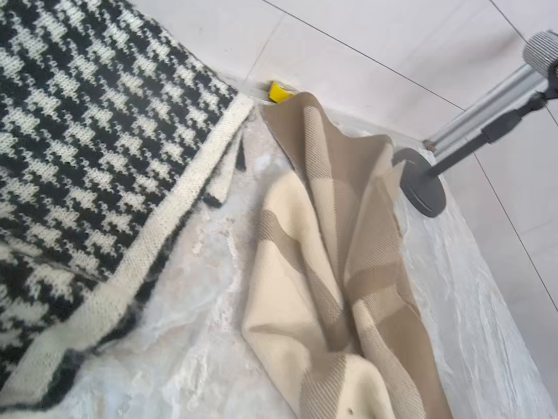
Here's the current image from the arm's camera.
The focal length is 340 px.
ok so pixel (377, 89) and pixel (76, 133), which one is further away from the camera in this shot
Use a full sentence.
Given pixel (377, 89) and pixel (76, 133), the farther one from the lens is pixel (377, 89).
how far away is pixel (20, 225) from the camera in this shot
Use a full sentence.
The distance from the camera to pixel (20, 225) is 0.184 m.
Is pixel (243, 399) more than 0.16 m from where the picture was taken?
Yes.
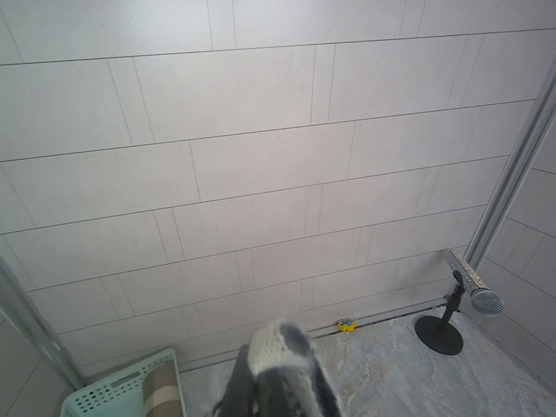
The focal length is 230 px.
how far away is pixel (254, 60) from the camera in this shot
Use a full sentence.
The distance from the camera to pixel (254, 60) is 0.381 m.
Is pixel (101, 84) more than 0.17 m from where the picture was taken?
Yes.
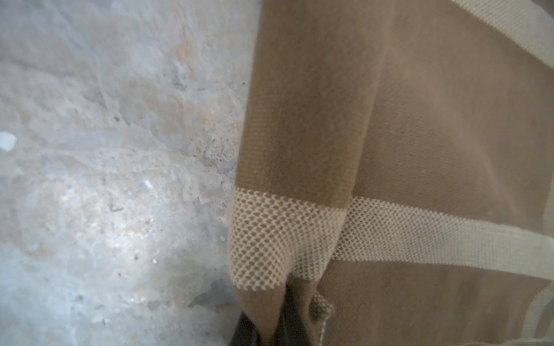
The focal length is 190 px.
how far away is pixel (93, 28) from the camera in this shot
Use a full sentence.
The distance from the camera to pixel (93, 28) is 0.077 m.
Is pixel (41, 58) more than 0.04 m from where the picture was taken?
Yes.
